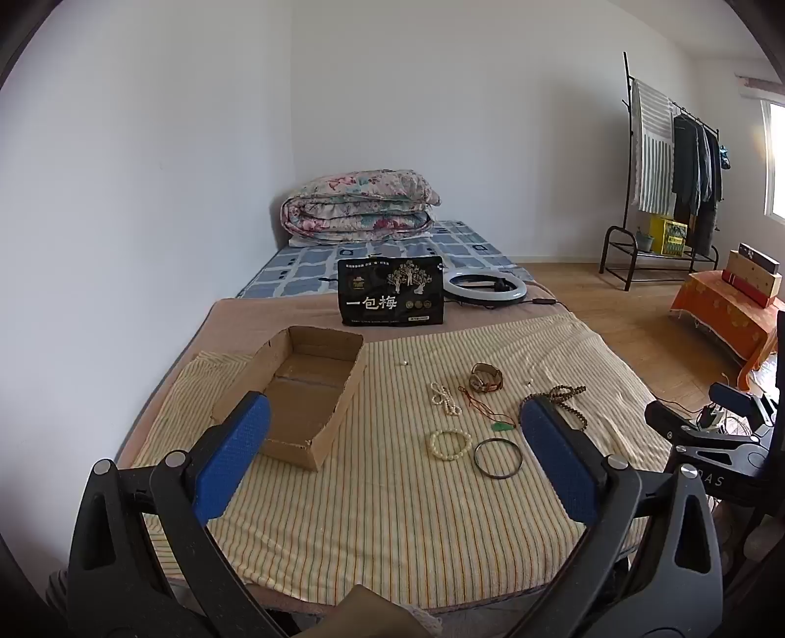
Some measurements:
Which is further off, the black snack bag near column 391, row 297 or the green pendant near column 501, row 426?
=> black snack bag
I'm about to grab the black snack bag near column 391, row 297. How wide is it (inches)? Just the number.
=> 6.1
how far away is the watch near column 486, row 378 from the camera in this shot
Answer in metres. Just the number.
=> 0.511
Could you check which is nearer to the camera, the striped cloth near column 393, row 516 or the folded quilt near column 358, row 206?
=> striped cloth
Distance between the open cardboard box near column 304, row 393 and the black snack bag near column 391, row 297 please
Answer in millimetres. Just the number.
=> 296
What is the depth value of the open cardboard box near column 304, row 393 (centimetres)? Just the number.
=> 48.6
